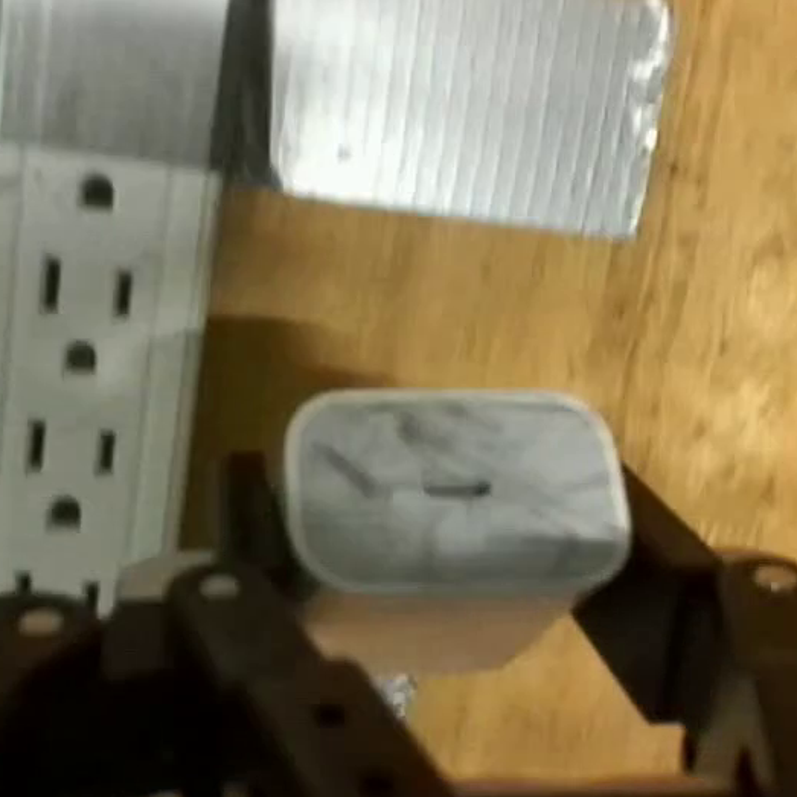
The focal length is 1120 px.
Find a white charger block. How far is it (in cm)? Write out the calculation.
Pixel: (453, 492)
Endpoints: (288, 531), (628, 531)
Size in pixels = 628 − 288 = 340 px
Actual size ≈ 4.3 cm
Distance from the camera = focal length × actual size / size in pixels = 1120 × 4.3 / 340 = 14.2 cm
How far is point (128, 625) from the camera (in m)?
0.127
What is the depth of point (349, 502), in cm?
14.4
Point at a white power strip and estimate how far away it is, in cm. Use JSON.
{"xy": [87, 264], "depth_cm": 19.8}
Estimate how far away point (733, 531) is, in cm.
26.1
